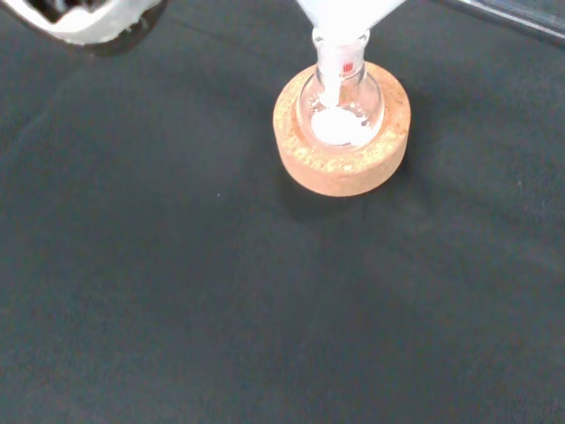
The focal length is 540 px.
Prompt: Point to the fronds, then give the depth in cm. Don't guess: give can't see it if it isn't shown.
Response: can't see it

Prompt: How far from the camera would you say point (384, 176) is? Use a full sentence.
Response: The depth of point (384, 176) is 31.4cm.

Prompt: Along the viewing direction, how far away is the round-bottom flask? Use a full sentence. Don't guess: give can't see it if it isn't shown.
Response: In camera coordinates, the round-bottom flask has a depth of 29.1cm.

Prompt: At what distance from the camera does point (214, 245) appear? Use a full sentence.
Response: The camera depth at point (214, 245) is 31.5cm.

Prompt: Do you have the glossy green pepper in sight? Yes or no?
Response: No

